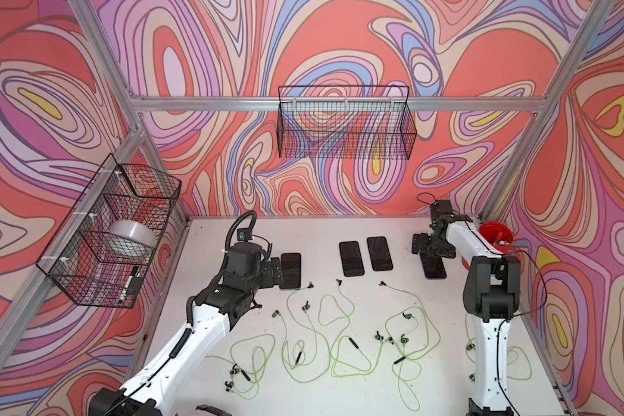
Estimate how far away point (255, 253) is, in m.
0.625
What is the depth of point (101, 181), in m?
0.781
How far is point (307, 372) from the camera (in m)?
0.862
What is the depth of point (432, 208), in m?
0.949
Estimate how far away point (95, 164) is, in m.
0.781
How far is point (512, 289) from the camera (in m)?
0.649
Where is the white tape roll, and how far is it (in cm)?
(129, 236), 74.2 cm
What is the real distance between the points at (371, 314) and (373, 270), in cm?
16.7
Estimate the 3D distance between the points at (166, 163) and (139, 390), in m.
0.852
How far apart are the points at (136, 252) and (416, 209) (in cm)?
96.9
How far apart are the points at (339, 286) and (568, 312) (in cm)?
63.5
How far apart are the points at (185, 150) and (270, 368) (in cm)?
74.1
